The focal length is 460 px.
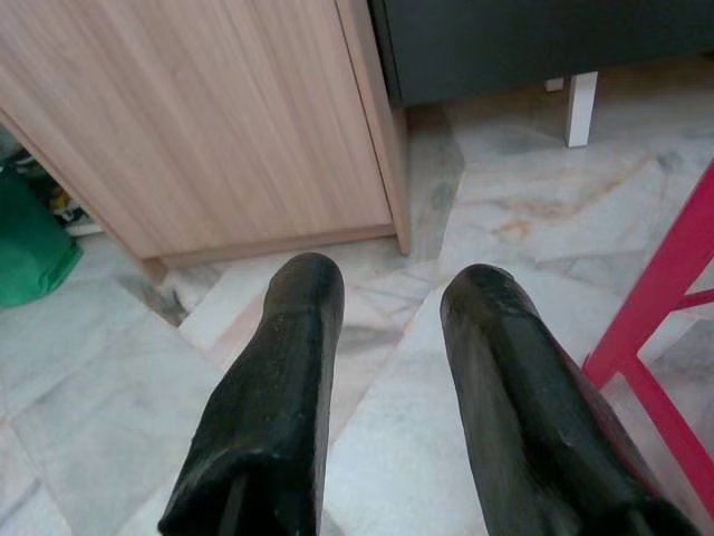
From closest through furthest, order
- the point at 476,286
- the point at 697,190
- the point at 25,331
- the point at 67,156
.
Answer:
1. the point at 476,286
2. the point at 697,190
3. the point at 67,156
4. the point at 25,331

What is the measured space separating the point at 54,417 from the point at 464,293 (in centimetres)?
99.2

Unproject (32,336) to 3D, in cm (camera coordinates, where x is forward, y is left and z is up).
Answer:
(98.7, 73.3, -14.9)

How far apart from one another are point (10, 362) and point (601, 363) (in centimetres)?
113.1

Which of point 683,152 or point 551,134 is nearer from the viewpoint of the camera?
point 683,152

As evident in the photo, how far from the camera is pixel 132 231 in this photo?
0.876 meters

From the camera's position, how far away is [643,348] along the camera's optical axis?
664 mm

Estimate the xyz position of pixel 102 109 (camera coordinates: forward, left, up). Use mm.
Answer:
(674, 396, 241)

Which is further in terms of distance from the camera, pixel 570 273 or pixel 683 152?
pixel 683 152

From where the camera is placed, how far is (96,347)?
923 mm

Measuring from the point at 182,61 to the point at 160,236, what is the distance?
38.3cm

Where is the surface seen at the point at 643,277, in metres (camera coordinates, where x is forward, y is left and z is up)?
(0.461, -0.288, -0.009)

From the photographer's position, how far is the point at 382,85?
2.442 feet

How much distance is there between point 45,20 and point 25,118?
0.609 feet

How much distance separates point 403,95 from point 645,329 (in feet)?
1.806

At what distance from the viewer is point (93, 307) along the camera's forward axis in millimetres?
1003

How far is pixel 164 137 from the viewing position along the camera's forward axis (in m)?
0.707

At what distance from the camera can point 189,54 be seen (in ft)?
1.971

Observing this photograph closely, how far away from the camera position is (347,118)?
0.665 m

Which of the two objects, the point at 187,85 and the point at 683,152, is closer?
the point at 187,85

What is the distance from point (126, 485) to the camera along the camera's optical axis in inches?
28.14

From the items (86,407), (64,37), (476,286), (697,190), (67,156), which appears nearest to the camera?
(476,286)

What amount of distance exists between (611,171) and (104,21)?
2.983 feet
